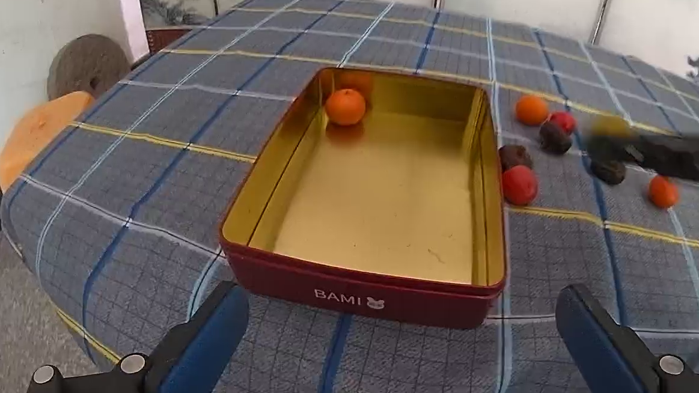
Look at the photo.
(1) A person facing the same way as the camera: which side of the red fruit at (520, 185) is the orange at (347, 104) on for them, right or left?
Solution: left
(2) Were the wrist camera rolled upside down about its lens axis, would the red fruit at (520, 185) show up to the right or left of the orange at (347, 104)?
Solution: left
